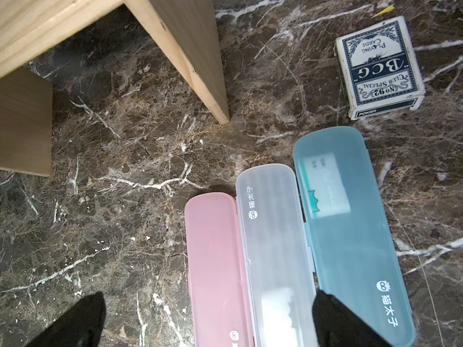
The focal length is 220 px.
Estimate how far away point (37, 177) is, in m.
0.47
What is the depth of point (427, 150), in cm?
23.0
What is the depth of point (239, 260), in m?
0.28
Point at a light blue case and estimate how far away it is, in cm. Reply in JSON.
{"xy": [348, 231], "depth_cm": 23.2}
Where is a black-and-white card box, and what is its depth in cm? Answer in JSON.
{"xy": [378, 67], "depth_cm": 24.0}
